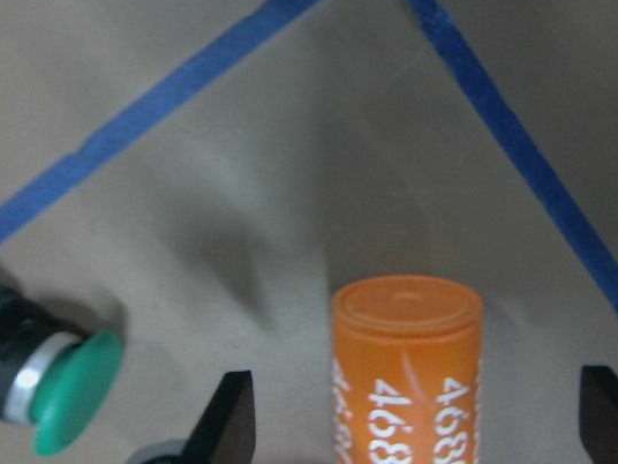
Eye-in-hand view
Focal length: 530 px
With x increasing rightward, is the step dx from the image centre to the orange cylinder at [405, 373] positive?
yes
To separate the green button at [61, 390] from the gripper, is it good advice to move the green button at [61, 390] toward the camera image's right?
no
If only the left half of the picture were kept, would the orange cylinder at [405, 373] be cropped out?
yes
